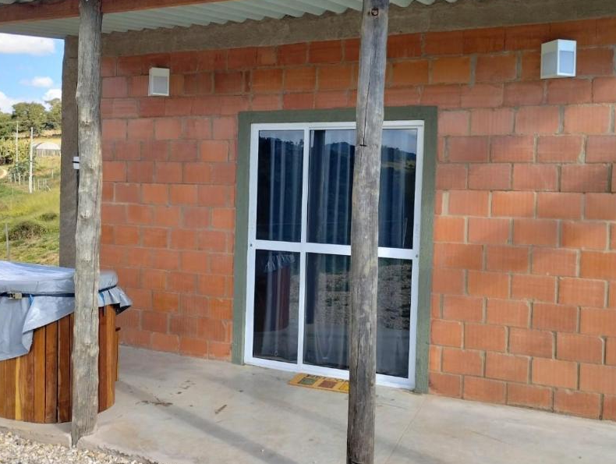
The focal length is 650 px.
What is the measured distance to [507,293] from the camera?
4631 millimetres

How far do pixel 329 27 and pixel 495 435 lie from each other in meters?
3.19

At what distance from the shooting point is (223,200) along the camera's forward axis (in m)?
5.58

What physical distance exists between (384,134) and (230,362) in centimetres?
233

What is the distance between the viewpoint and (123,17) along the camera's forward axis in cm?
513

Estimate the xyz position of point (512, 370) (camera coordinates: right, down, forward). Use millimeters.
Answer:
(1432, 972, 4652)

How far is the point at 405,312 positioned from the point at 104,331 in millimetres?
2225

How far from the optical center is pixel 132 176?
19.6 ft

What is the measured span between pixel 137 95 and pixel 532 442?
4.32 metres

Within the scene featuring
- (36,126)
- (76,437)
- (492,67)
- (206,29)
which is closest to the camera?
(76,437)

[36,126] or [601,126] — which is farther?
[36,126]

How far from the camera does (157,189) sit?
5.87 metres

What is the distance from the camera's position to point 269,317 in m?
5.53

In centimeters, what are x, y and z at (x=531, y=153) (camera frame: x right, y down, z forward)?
(153, -54, 454)

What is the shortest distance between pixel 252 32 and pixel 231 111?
2.24 ft

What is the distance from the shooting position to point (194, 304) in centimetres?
573

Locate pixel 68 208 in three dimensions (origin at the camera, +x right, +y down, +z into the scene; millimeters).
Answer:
(-2303, -225, 6128)

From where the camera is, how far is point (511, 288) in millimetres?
4616

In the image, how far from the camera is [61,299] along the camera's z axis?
162 inches

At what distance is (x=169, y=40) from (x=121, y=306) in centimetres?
253

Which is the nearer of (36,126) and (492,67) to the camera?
(492,67)

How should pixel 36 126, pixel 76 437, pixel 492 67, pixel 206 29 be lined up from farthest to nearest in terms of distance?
pixel 36 126, pixel 206 29, pixel 492 67, pixel 76 437
